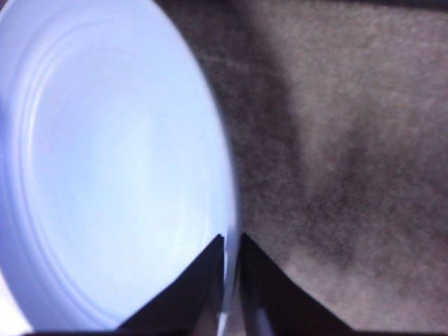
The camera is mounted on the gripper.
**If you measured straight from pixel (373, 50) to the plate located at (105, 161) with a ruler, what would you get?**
Roughly 5 inches.

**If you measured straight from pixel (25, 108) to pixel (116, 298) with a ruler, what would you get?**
Roughly 5 inches.

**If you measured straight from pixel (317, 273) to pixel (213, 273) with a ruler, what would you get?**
Roughly 2 inches.

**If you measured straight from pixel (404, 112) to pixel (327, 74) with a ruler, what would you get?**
Roughly 1 inch.

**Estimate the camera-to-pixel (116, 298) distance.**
Roughly 6 inches.

